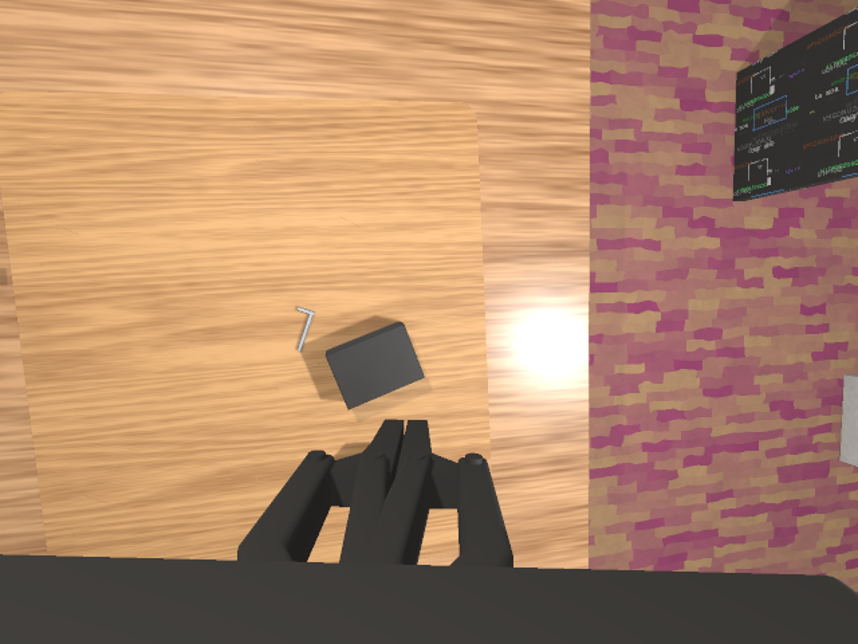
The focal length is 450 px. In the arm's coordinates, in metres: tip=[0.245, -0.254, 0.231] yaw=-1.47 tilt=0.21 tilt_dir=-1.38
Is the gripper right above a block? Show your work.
Block: pixel (374, 364)
Where the gripper would land: (367, 345)
Gap right in the image: about 0.007 m
Gap up in the image: about -0.017 m
Image right, in the arm's axes = (cos(yaw), sin(yaw)) = (cos(-1.47), sin(-1.47)) = (0.101, -0.995)
Image up, in the arm's axes = (-sin(yaw), cos(yaw)) = (0.995, 0.101)
Move = gap right * image right + gap up * image up = 0.007 * (0.101, -0.995) + (-0.017) * (0.995, 0.101) = (-0.016, -0.009) m
New position = tip + move = (0.245, -0.254) + (-0.016, -0.009) = (0.229, -0.263) m
Length of the move = sqrt((-0.016)^2 + (-0.009)^2) = 0.018 m
Lined up (within 0.02 m)? 0.018 < 0.02, so yes
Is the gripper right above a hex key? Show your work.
Hex key: pixel (306, 326)
Where the gripper would land: (367, 345)
Gap right in the image: about -0.054 m
Gap up in the image: about 0.014 m
Image right, in the arm's axes = (cos(yaw), sin(yaw)) = (cos(-1.47), sin(-1.47)) = (0.101, -0.995)
Image up, in the arm's axes = (-sin(yaw), cos(yaw)) = (0.995, 0.101)
Move = gap right * image right + gap up * image up = -0.054 * (0.101, -0.995) + 0.014 * (0.995, 0.101) = (0.008, 0.055) m
New position = tip + move = (0.245, -0.254) + (0.008, 0.055) = (0.253, -0.199) m
Length of the move = sqrt(0.008^2 + 0.055^2) = 0.056 m
Lined up (within 0.02 m)? 0.056 >= 0.02, so no
